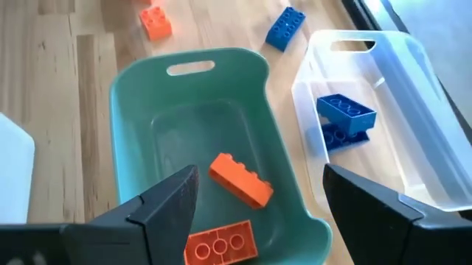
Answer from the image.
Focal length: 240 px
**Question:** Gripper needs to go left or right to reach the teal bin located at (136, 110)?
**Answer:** left

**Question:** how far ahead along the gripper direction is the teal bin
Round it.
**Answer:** 0.14 metres

